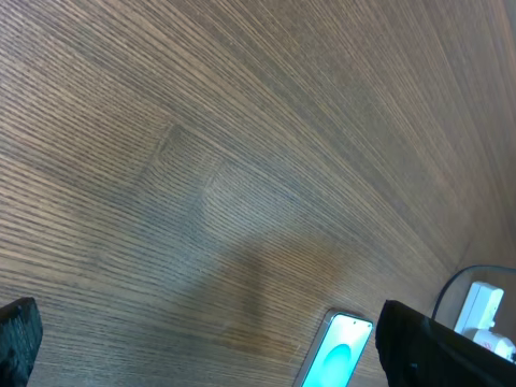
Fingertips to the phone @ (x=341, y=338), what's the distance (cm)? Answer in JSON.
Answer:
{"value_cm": 24.6}
